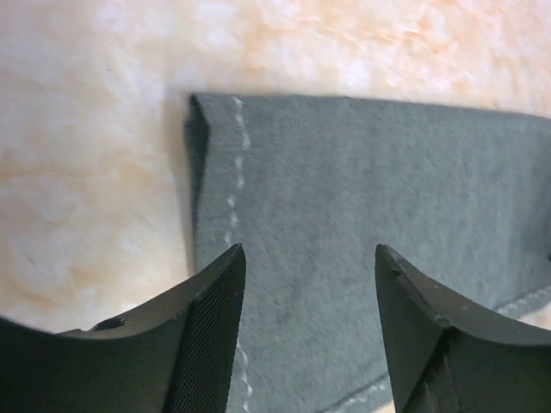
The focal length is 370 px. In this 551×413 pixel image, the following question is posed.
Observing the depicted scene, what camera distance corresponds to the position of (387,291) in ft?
0.39

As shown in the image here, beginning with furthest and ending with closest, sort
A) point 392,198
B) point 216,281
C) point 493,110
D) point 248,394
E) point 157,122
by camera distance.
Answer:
point 493,110 > point 392,198 > point 248,394 > point 157,122 > point 216,281

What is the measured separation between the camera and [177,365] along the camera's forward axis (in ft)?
0.25

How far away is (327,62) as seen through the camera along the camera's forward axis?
0.859ft

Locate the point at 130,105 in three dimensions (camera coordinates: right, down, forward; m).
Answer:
(-0.074, -0.052, 0.199)

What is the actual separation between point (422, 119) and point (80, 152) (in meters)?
0.26

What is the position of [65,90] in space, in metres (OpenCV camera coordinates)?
(-0.099, -0.055, 0.185)

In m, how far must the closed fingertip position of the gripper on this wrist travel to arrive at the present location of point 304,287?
0.12

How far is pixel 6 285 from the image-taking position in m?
0.18

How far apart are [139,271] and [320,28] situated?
19.7 centimetres

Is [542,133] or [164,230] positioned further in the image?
[542,133]

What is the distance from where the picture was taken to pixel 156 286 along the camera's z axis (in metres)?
0.21

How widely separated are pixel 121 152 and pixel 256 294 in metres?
0.12

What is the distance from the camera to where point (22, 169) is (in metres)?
0.18

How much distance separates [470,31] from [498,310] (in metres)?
0.30

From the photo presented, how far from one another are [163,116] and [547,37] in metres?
0.49

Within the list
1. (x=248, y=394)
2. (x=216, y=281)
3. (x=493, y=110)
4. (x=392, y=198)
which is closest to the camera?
(x=216, y=281)

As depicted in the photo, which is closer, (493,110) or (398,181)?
(398,181)

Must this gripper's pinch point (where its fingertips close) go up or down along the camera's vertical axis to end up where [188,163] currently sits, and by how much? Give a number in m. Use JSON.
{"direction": "up", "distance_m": 0.044}

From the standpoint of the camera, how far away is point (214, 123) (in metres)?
0.21

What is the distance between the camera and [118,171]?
19.7 centimetres

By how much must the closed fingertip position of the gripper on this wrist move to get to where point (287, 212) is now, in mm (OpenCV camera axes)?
(-6, -16, 100)

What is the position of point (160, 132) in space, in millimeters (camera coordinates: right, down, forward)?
(-61, -40, 207)

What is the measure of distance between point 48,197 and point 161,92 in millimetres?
76

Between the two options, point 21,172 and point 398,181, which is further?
point 398,181

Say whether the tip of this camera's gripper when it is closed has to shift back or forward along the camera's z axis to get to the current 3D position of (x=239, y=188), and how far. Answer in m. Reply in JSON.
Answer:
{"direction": "forward", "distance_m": 0.079}

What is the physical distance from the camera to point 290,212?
0.25 meters
